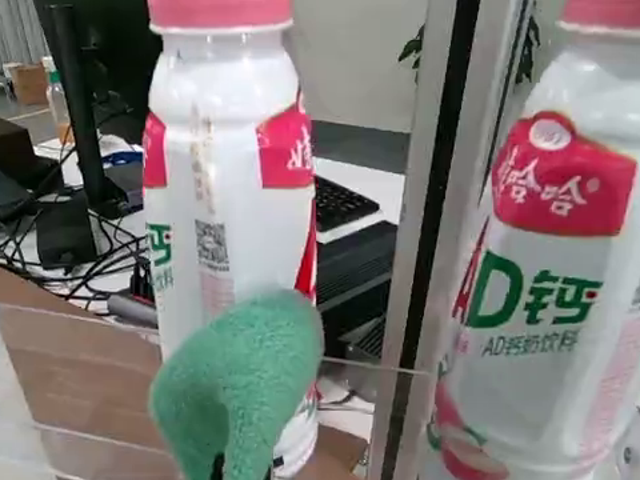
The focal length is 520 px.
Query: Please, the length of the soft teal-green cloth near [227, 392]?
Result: About 6.4 cm
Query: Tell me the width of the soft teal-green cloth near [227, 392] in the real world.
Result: About 4.1 cm
